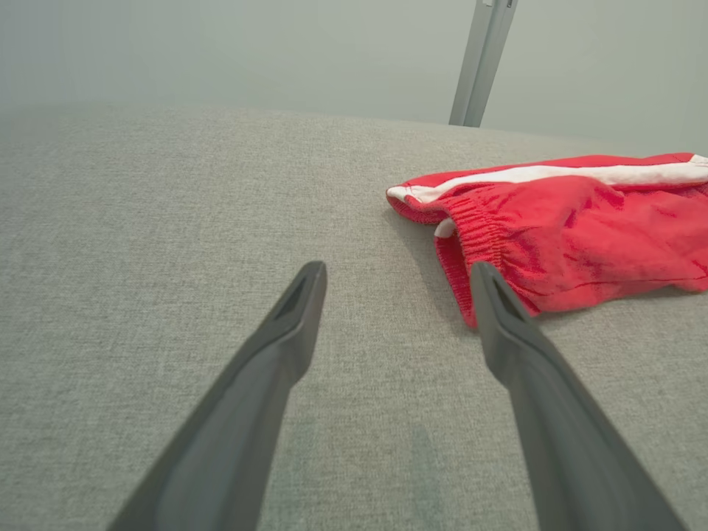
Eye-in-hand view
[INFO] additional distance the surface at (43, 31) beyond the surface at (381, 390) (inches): 15.0
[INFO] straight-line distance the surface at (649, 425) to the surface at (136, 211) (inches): 11.5
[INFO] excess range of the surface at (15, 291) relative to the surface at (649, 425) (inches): 1.1
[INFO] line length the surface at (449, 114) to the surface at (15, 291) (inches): 27.0
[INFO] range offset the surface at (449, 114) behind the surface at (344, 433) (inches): 21.2
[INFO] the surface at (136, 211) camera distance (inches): 8.8
